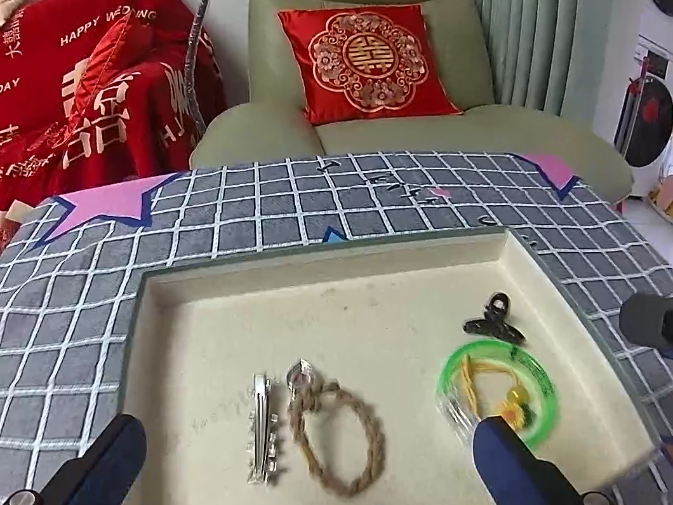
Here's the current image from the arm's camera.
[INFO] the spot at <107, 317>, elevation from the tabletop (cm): 0.0
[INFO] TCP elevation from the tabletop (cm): 8.0
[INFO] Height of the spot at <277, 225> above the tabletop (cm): 0.0
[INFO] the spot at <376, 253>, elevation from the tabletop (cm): 2.2
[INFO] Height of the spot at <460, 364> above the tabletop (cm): 1.8
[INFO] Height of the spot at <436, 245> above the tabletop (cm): 2.4
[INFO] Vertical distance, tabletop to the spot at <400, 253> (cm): 2.0
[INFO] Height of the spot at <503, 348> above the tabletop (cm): 1.6
